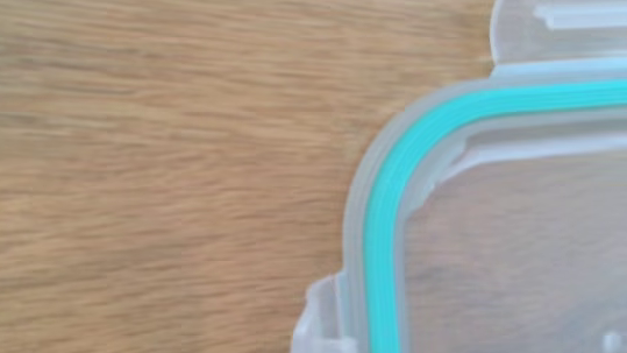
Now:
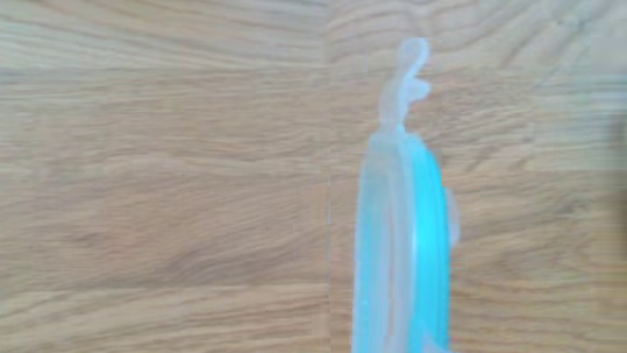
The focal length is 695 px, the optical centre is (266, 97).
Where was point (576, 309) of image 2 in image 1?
out of view
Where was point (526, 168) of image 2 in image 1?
out of view
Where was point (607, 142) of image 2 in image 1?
out of view
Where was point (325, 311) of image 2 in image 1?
out of view
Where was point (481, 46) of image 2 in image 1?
out of view
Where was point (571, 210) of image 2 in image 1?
out of view
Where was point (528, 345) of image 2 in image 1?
out of view
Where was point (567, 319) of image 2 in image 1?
out of view
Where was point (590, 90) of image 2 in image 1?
out of view
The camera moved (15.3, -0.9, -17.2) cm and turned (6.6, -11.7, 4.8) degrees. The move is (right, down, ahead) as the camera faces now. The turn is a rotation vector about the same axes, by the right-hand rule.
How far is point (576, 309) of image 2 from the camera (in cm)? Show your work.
In image 1: out of view, so can't triangulate
Estimated depth ≈ 32.9 cm
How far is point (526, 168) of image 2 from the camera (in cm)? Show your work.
In image 1: out of view, so can't triangulate
Estimated depth ≈ 33.6 cm
